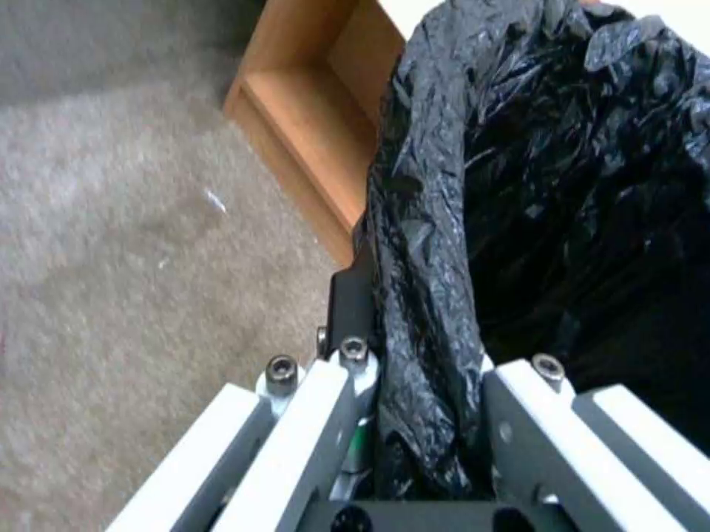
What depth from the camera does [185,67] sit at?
1.982 ft

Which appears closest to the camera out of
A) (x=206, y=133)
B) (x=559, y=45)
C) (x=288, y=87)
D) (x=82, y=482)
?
(x=559, y=45)

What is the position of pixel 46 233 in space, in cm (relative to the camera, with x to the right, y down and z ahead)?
(-31.4, -2.5, 36.4)

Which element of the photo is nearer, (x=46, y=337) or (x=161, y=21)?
(x=46, y=337)

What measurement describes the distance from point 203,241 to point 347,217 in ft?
0.74

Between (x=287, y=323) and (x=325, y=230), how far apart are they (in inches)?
6.37

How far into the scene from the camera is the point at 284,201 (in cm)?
62.2

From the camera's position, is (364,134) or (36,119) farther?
(364,134)

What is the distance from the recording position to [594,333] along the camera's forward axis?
0.641 feet

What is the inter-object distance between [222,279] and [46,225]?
0.18 m

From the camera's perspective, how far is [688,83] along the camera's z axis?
157 millimetres

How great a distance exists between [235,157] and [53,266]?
0.957 feet

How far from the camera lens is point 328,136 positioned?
675 mm

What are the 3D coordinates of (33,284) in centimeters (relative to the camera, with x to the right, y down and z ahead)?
(-30.4, 1.3, 33.8)

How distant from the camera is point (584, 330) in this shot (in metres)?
0.20

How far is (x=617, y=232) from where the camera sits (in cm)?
18.3

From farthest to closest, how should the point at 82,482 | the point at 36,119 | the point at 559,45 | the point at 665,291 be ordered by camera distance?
the point at 36,119
the point at 82,482
the point at 665,291
the point at 559,45

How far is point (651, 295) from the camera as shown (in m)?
0.18

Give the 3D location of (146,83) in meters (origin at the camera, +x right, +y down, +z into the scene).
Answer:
(-0.311, -0.205, 0.534)

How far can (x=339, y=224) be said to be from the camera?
61.3cm

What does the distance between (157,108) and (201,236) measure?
0.17 meters

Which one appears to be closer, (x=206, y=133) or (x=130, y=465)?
(x=130, y=465)

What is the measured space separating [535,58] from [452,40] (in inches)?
1.97
